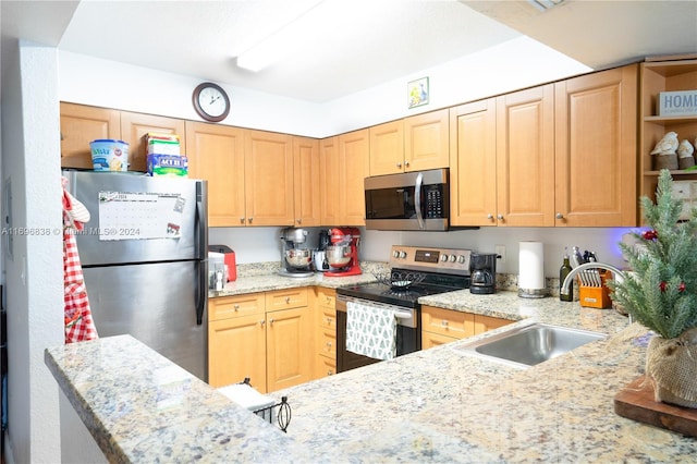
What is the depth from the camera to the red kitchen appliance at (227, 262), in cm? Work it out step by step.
Edges: (213, 244), (235, 280)
True span across the line of sight ≈ 32.7 cm
Span in the image = sqrt((235 - 213)^2 + (280 - 244)^2) = 42 px
Focal length ≈ 440 px
Distance from the camera = focal length * true span / span in the image = 440 * 32.7 / 42 = 342.6 cm
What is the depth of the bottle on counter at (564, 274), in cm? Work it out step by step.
Edges: (566, 248), (565, 301)
True span across the line of sight ≈ 30.4 cm
Span in the image = sqrt((566 - 565)^2 + (301 - 248)^2) = 53 px
Distance from the camera = focal length * true span / span in the image = 440 * 30.4 / 53 = 252.4 cm
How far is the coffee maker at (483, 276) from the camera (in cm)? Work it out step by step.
Edges: (484, 252), (484, 294)
True span across the line of sight ≈ 26.3 cm
Span in the image = 294 - 252 = 42 px
Distance from the camera = focal length * true span / span in the image = 440 * 26.3 / 42 = 275.5 cm
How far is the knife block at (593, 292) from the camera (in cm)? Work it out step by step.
Edges: (595, 270), (595, 309)
True span across the line of sight ≈ 20.4 cm
Span in the image = 309 - 270 = 39 px
Distance from the camera = focal length * true span / span in the image = 440 * 20.4 / 39 = 230.2 cm
